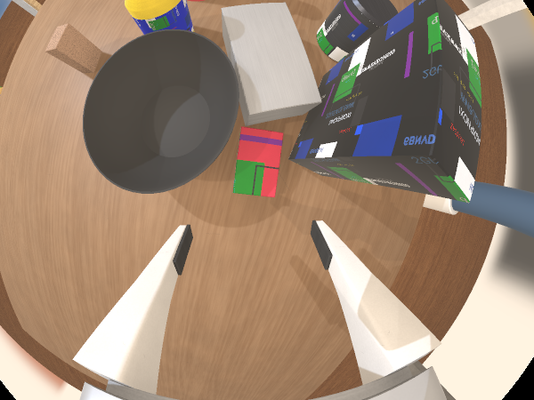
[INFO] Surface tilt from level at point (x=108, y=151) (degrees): 75
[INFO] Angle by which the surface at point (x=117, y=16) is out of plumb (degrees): 90
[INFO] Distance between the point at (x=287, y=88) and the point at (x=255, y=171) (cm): 9
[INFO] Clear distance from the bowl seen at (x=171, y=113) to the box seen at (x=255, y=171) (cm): 2
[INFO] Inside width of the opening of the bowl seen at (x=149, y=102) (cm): 15
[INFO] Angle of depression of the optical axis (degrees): 76
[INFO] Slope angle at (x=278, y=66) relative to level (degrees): 0
